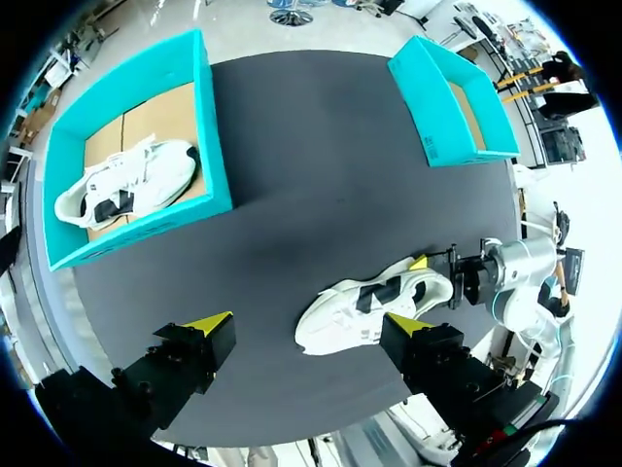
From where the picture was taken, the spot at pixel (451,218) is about 42.2 cm away.
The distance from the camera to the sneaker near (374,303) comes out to 30.8 cm.
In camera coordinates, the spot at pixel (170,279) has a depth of 30.2 cm.
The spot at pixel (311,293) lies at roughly 35.8 cm from the camera.
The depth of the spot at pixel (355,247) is 36.9 cm.
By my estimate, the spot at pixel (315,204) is 34.8 cm from the camera.
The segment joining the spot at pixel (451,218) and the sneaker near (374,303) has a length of 31.4 cm.
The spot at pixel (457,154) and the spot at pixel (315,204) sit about 30.6 cm from each other.
